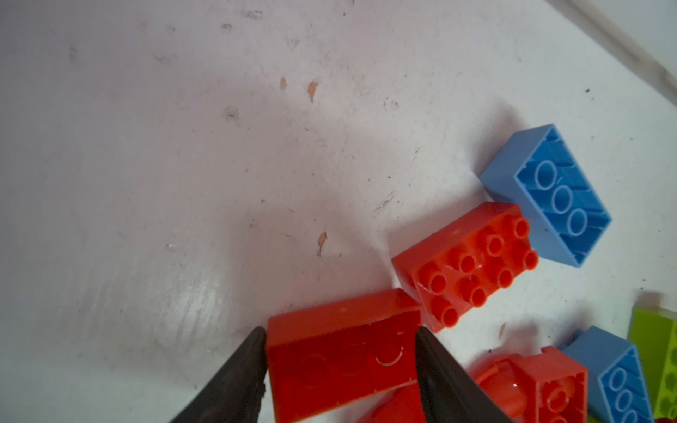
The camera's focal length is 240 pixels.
With fingertips that can travel 6cm in a straight line, would the gripper manage to reach the blue brick located at (534,177)? Answer yes or no.

no

with the gripper stationary, does the red lego located at (469,260) need to move left to line up with it? Answer yes or no.

yes

Quick one: down or up in the image to get the gripper clear of the red lego located at (469,260)?

down

